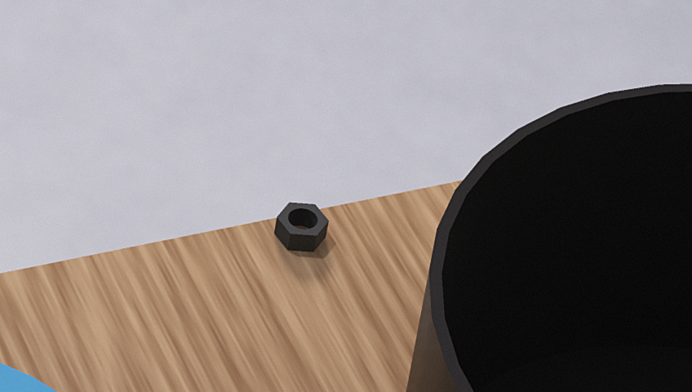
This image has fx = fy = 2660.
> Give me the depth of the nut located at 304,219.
roughly 75.3 centimeters
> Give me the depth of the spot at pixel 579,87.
roughly 179.8 centimeters
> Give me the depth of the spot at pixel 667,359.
roughly 73.1 centimeters
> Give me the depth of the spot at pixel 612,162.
roughly 68.2 centimeters
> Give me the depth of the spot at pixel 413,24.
roughly 182.3 centimeters
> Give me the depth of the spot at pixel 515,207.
roughly 66.8 centimeters
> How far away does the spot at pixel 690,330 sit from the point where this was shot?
roughly 73.0 centimeters
